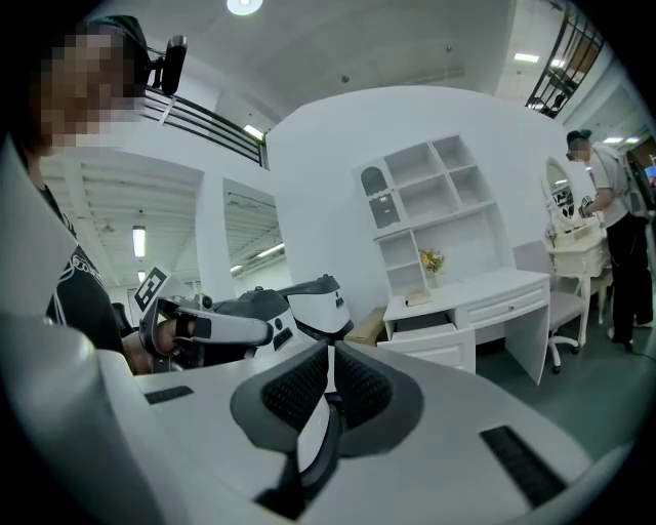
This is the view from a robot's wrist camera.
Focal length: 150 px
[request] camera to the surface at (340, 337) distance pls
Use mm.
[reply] 1132 mm or so.
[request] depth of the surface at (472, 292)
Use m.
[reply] Depth: 0.732 m.
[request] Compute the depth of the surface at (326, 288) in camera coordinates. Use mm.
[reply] I'd say 1196 mm.
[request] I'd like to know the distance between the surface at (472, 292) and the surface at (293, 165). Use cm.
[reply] They're about 241.5 cm apart.
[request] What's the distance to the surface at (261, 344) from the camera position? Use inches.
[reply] Roughly 5.4 in.
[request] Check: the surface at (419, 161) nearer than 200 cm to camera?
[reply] Yes.
